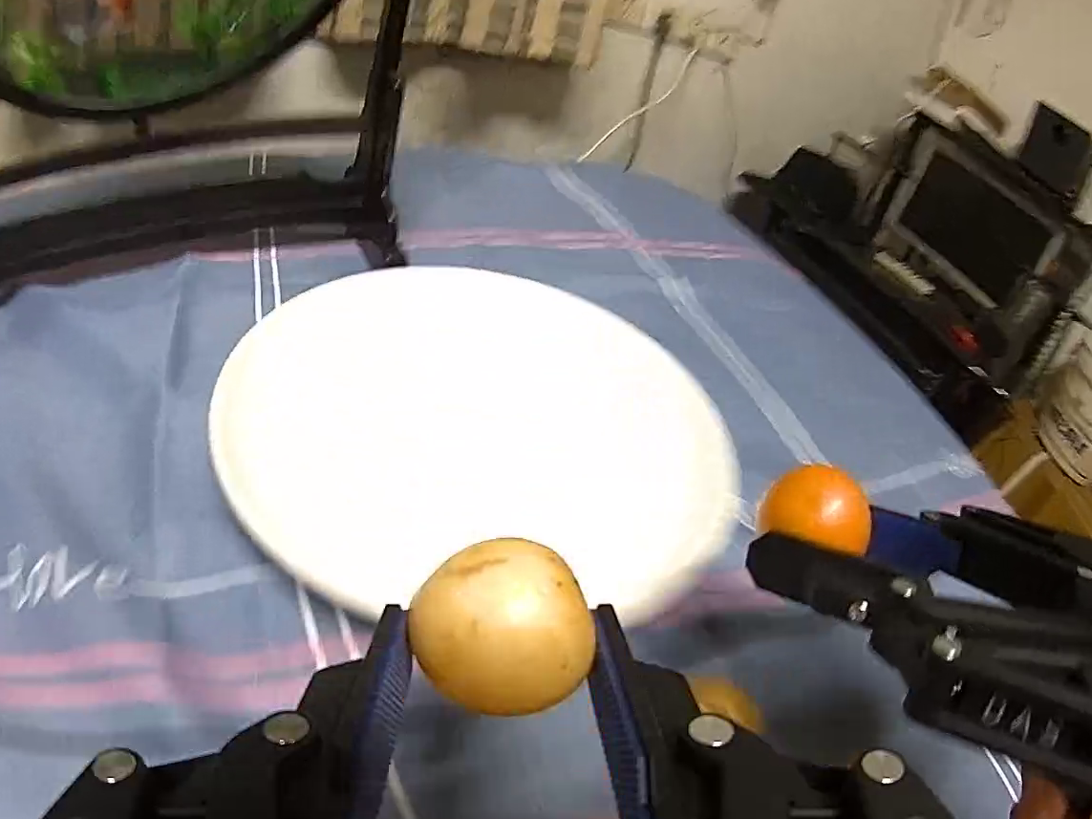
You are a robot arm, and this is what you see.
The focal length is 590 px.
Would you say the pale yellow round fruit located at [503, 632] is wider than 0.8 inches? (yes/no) yes
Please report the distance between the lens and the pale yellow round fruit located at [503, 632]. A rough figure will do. 4 inches
